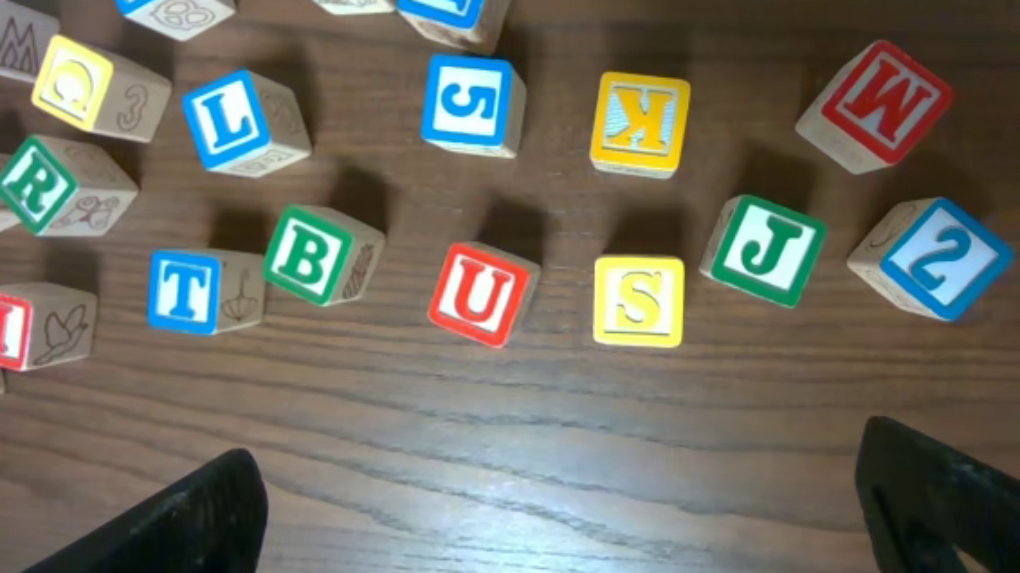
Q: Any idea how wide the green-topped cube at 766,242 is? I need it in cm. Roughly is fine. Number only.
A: 3
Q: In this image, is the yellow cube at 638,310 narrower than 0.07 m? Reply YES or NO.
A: YES
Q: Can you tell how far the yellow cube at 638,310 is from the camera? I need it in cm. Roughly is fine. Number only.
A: 20
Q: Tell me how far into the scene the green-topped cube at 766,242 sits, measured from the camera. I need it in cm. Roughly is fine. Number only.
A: 19
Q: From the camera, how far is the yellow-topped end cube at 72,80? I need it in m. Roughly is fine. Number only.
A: 0.23
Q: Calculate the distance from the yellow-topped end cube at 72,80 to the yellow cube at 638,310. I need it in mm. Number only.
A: 236
